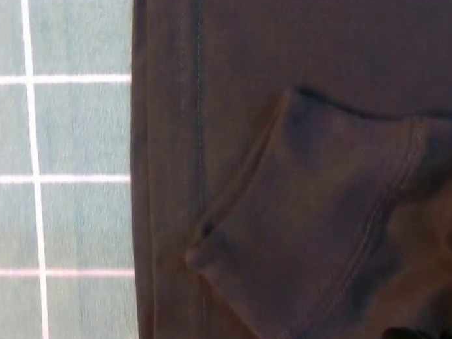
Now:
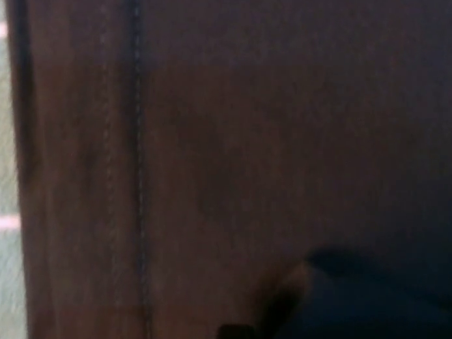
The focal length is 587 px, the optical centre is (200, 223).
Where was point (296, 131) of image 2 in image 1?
[288, 28]
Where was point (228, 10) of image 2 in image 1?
out of view
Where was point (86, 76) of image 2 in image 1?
[175, 0]
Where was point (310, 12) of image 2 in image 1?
out of view
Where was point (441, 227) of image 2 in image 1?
[369, 82]
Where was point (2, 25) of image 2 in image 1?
out of view
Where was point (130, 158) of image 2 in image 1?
[196, 46]
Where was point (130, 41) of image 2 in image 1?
out of view
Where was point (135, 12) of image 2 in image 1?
out of view
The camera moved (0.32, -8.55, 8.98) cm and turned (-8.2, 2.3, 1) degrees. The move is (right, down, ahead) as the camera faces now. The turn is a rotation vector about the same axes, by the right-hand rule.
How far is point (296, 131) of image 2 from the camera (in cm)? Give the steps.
In image 1: (288, 28)
Lens distortion: small
Without the rotation = (288, 28) rotated by (8.2, -2.3, -1) degrees = (264, -71)
Disparity in y = -71 - 131 = -202 px
Pixels from centre = -71 - 223 = -294 px
Depth = (focal length * move down - pixels from centre * move ahead) / disparity = (587 * (-8.55) - (-294) * 8.98) / (-202) = (-5018.85 - (-2640.12)) / (-202) = -2378.73 / (-202) = 11.8 cm
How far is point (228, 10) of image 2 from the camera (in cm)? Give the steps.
In image 1: out of view, so can't triangulate
Depth by eye: about 11.4 cm
